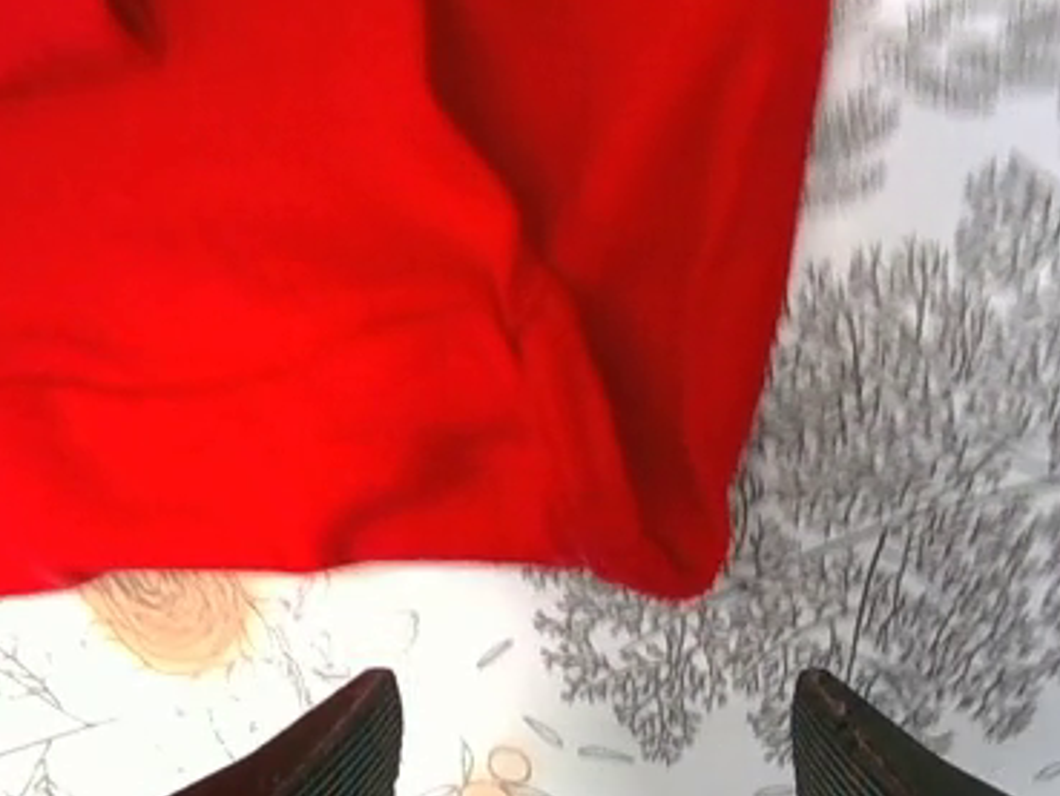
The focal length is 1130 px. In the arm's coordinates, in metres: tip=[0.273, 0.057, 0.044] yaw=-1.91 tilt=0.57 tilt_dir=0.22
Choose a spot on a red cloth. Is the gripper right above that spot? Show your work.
Red cloth: pixel (394, 271)
Going straight down, the gripper lands at: (665, 591)
Error right in the image ~ -0.044 m
Error up in the image ~ 0.048 m
Image right, in the arm's axes = (cos(yaw), sin(yaw)) = (cos(-1.91), sin(-1.91)) = (-0.333, -0.943)
Image up, in the arm's axes = (-sin(yaw), cos(yaw)) = (0.943, -0.333)
Move = error right * image right + error up * image up = -0.044 * (-0.333, -0.943) + 0.048 * (0.943, -0.333) = (0.060, 0.026) m
Goal = tip + move = (0.273, 0.057) + (0.060, 0.026) = (0.333, 0.083) m
Length of the move = sqrt(0.060**2 + 0.026**2) = 0.065 m
Lined up (within 0.02 m)? 0.065 >= 0.02, so no
